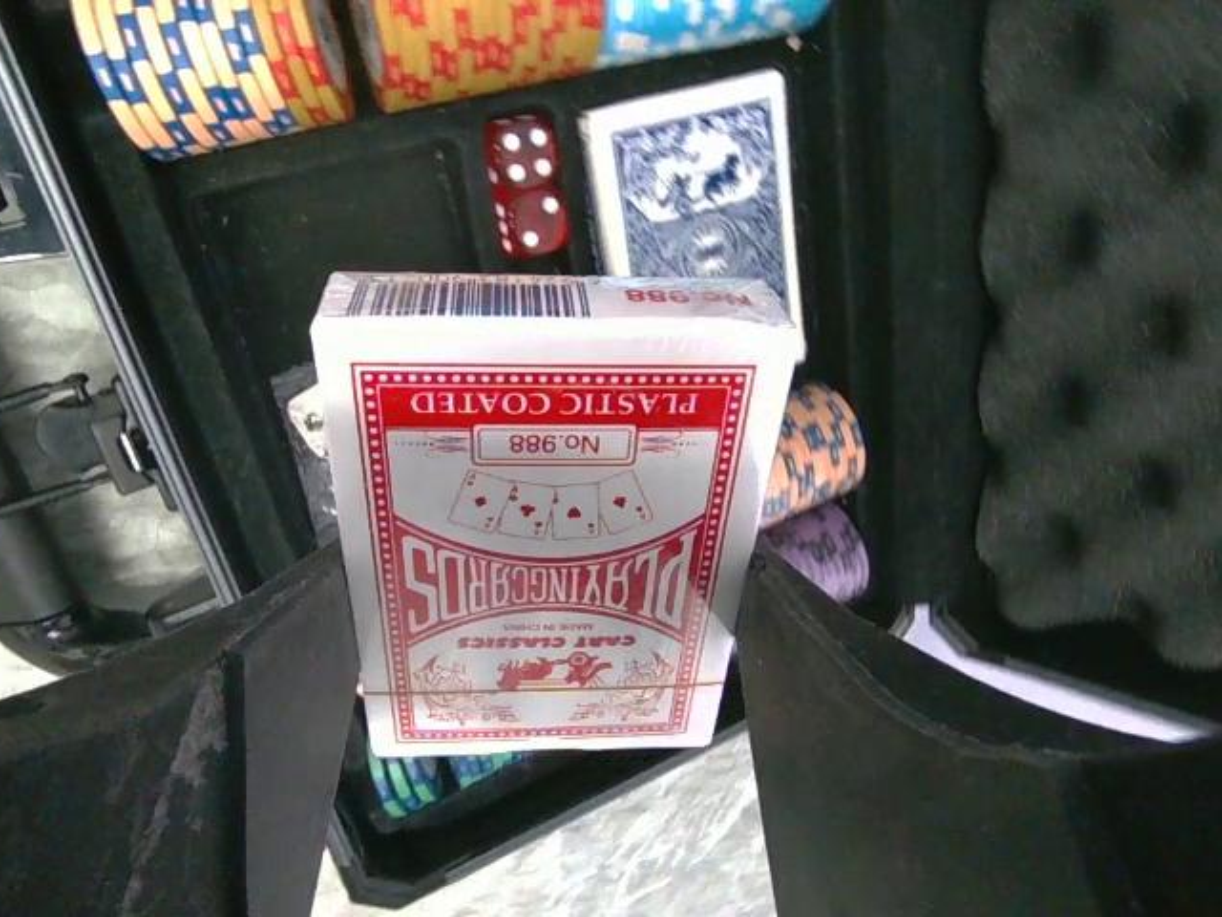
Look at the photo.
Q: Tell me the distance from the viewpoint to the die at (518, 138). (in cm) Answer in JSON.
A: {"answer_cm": 21.6}
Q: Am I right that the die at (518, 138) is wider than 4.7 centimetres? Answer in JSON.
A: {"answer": false}
